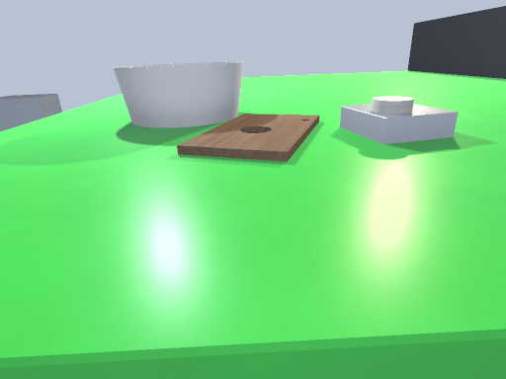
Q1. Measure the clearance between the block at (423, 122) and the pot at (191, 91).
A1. Roughly 154 millimetres.

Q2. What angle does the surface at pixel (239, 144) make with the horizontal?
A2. Roughly 1 deg.

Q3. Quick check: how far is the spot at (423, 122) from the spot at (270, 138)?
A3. Roughly 152 millimetres.

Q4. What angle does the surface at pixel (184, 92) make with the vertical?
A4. Roughly 9 deg.

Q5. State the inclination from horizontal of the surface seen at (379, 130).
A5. Roughly 90 deg.

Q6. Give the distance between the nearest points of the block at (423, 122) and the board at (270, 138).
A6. Roughly 30 millimetres.

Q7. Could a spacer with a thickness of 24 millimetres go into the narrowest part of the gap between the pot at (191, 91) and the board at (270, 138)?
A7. No.

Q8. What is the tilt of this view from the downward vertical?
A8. Roughly 68 deg.

